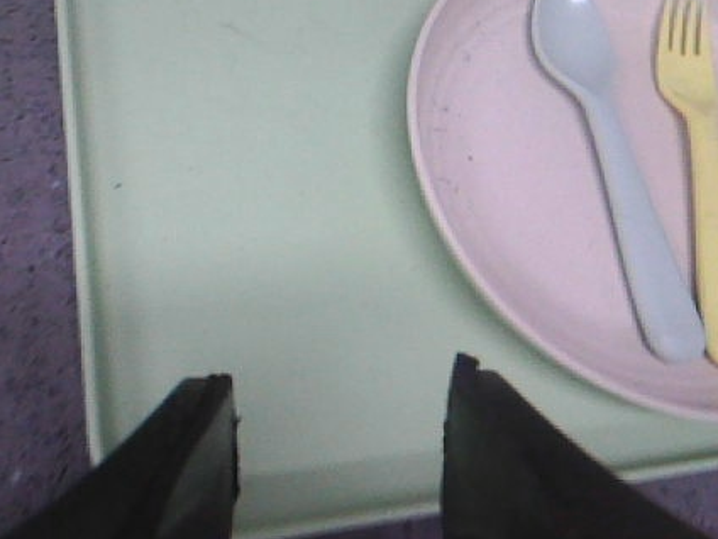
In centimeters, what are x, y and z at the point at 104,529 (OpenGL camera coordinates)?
(-2.3, -2.3, -7.6)

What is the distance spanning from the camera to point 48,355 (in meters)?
0.242

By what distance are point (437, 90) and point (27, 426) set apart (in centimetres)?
17.7

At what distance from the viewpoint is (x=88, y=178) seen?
258mm

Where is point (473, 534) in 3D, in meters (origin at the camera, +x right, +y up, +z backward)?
(0.014, -0.032, -0.104)

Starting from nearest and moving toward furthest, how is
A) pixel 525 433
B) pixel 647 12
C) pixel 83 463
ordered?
pixel 525 433
pixel 83 463
pixel 647 12

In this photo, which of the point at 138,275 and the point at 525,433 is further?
the point at 138,275

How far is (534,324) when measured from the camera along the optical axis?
0.268 meters

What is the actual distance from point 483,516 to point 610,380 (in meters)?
0.171

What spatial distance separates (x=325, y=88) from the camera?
0.985ft

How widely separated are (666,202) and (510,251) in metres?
0.072

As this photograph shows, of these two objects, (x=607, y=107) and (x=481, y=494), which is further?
(x=607, y=107)

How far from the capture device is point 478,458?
0.104 m

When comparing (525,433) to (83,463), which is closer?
(525,433)

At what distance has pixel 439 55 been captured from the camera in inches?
11.84

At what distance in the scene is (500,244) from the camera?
29.1 centimetres

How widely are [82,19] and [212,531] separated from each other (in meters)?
0.228

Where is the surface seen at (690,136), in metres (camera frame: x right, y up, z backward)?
(0.129, 0.052, -0.328)

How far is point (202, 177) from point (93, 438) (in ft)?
0.307

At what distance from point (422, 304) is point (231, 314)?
0.064 meters

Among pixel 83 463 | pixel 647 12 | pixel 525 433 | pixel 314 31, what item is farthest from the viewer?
pixel 647 12

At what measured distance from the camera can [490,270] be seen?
281 millimetres

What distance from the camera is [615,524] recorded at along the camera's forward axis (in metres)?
0.078
